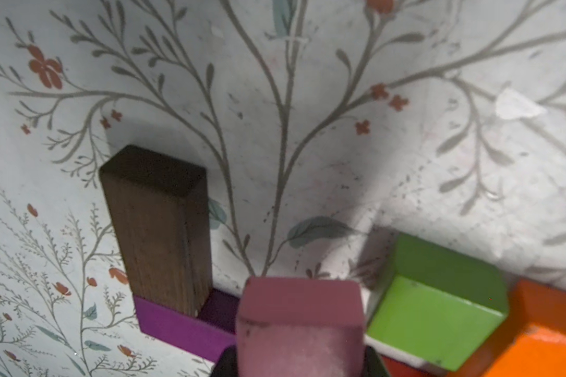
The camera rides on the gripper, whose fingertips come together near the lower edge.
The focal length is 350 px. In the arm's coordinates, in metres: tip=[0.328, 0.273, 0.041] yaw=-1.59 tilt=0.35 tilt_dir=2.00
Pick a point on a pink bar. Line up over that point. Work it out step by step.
Pink bar: pixel (300, 367)
Where the gripper would land: (308, 360)
Gap right in the image ≈ 0.002 m
Gap up in the image ≈ 0.017 m
Image right, in the arm's axes = (cos(yaw), sin(yaw)) = (cos(-1.59), sin(-1.59)) = (-0.019, -1.000)
Image up, in the arm's axes = (-sin(yaw), cos(yaw)) = (1.000, -0.019)
Move = gap right * image right + gap up * image up = 0.002 * (-0.019, -1.000) + 0.017 * (1.000, -0.019) = (0.017, -0.002) m
New position = tip + move = (0.328, 0.273) + (0.017, -0.002) = (0.345, 0.271) m
Distance to move = sqrt(0.017^2 + (-0.002)^2) = 0.017 m
Lined up before moving (within 0.02 m)? 0.017 < 0.02, so yes
